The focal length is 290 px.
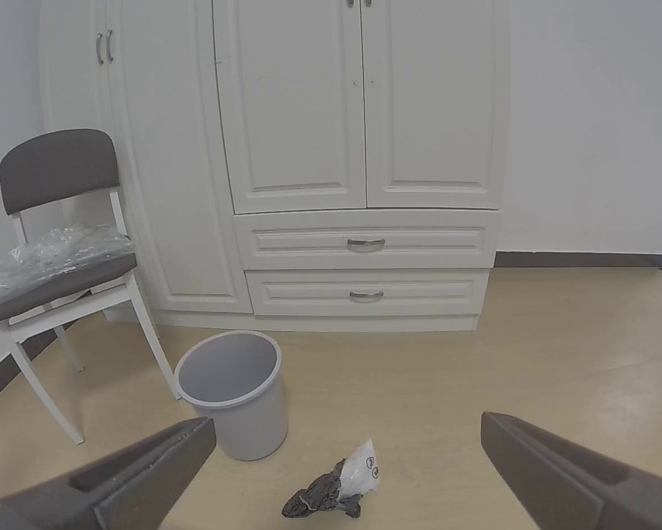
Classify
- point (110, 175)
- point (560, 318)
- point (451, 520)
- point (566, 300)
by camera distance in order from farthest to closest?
point (566, 300), point (560, 318), point (110, 175), point (451, 520)

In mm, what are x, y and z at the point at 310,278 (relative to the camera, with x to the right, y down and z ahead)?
(-66, 44, 924)

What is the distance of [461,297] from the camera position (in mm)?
892

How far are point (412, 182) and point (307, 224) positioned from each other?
31.8cm

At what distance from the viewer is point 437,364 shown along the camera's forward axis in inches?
32.83

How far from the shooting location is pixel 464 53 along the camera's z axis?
0.605m

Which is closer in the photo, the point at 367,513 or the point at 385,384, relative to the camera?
the point at 367,513

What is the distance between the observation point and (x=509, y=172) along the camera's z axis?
1224 millimetres

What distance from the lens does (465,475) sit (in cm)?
50.0

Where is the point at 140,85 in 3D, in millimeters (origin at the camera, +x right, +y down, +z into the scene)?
(-585, -550, 711)

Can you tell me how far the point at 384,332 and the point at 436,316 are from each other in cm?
18.9

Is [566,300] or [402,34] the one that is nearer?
[402,34]

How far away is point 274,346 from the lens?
607mm

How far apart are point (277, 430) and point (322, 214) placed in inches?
22.49

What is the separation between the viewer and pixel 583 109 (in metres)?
1.025

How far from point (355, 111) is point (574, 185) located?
1.276 metres

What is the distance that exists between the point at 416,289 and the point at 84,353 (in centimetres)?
130.2

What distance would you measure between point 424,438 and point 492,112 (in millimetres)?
849

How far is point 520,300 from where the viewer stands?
1111mm

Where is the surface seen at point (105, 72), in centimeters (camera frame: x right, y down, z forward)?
(-73.2, -62.6, 69.2)

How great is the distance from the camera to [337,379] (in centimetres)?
81.1

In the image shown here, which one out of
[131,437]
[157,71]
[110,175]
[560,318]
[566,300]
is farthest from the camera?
[566,300]

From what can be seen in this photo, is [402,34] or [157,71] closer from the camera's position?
[402,34]
